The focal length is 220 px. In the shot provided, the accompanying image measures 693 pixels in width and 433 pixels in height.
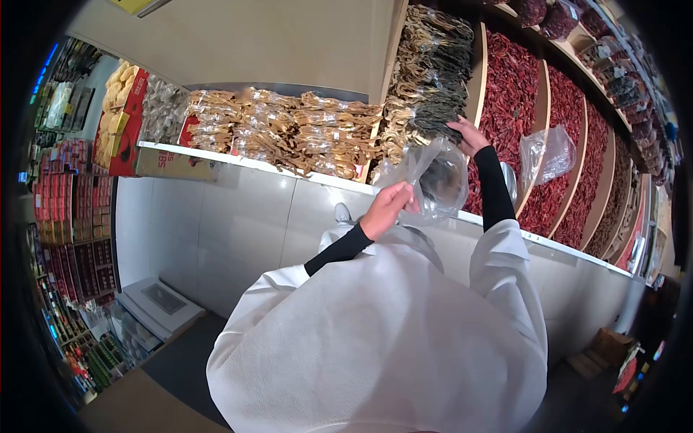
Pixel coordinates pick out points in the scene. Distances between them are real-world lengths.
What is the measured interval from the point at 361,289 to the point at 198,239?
1934 mm

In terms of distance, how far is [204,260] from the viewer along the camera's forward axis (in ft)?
5.568

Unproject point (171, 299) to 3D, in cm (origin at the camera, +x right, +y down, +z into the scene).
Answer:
(-190.9, 87.7, 164.8)

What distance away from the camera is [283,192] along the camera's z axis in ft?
5.024

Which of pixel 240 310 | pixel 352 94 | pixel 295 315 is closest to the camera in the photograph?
pixel 295 315

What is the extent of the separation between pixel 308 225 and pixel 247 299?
1282mm

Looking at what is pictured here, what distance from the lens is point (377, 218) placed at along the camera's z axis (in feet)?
1.226

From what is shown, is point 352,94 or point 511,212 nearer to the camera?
point 511,212

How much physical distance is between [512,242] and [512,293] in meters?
0.103

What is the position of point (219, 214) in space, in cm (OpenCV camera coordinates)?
(-110.9, -1.7, 162.9)

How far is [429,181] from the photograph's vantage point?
24.44 inches

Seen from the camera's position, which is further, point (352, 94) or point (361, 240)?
point (352, 94)

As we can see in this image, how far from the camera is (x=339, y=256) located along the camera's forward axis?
420 millimetres

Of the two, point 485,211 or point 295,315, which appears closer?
point 295,315

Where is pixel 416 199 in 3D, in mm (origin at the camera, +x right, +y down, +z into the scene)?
(116, -31, 388)

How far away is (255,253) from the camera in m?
1.658

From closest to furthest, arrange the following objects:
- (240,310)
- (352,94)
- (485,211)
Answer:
(240,310)
(485,211)
(352,94)

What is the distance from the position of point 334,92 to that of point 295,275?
44.5 cm

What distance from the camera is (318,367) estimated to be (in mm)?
185

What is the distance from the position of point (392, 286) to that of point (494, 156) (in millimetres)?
367

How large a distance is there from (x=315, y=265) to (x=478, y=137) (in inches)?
17.79

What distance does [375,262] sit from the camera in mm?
386

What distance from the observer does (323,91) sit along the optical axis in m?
0.504
